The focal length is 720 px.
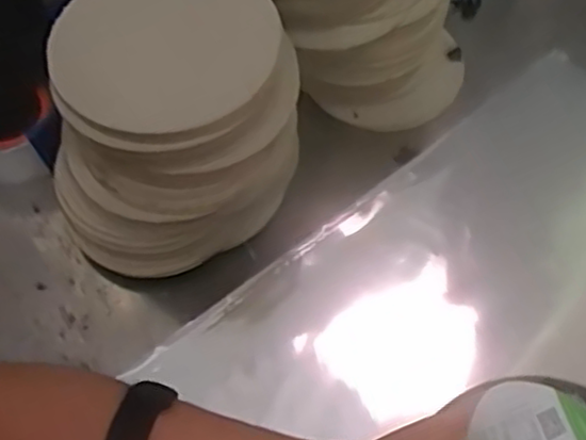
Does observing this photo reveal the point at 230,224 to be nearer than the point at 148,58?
No

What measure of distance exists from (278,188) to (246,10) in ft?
0.45

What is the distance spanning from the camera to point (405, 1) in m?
0.53

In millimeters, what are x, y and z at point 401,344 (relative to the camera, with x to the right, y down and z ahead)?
(80, 92, 528)

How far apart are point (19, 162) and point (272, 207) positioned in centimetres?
21.7

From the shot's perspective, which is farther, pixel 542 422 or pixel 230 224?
pixel 230 224

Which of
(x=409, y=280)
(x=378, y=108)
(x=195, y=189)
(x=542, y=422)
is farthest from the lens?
(x=378, y=108)

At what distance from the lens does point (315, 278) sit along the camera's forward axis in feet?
1.80

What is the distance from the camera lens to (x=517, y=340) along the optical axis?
1.730ft

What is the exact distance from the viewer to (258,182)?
0.52 m

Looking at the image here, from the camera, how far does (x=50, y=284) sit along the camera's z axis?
57.0 cm

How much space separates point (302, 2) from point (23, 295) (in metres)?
0.30

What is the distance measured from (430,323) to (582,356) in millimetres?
112

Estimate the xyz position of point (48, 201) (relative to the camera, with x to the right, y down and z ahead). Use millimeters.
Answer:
(-205, -15, 618)

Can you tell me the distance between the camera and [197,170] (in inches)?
18.28

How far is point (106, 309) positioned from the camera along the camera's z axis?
0.57 meters

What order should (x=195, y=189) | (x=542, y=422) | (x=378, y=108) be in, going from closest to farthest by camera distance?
(x=542, y=422) < (x=195, y=189) < (x=378, y=108)

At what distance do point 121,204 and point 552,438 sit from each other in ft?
1.05

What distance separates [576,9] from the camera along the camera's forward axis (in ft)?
2.29

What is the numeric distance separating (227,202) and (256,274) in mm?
71

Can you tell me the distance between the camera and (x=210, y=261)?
0.57 meters

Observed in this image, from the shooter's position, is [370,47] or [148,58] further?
[370,47]

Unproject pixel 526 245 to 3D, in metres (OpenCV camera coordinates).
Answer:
(0.184, 0.020, 0.558)
